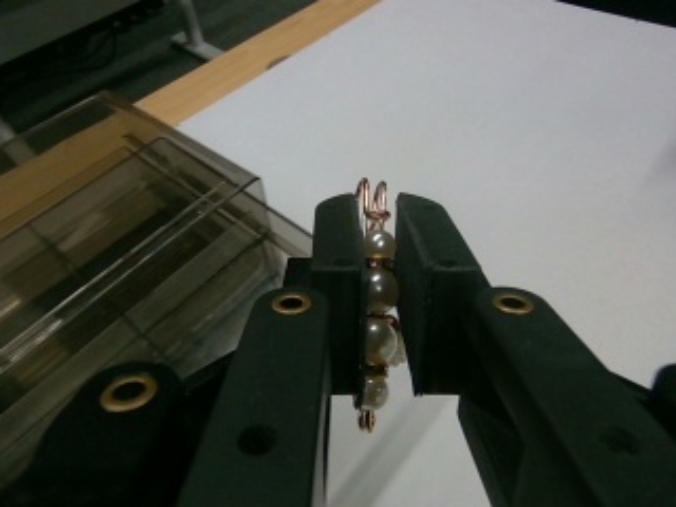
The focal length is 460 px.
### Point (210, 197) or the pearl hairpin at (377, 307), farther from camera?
Point (210, 197).

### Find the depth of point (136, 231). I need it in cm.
27.9 centimetres.

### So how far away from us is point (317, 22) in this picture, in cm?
55.8 centimetres.

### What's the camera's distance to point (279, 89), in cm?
45.1 centimetres.

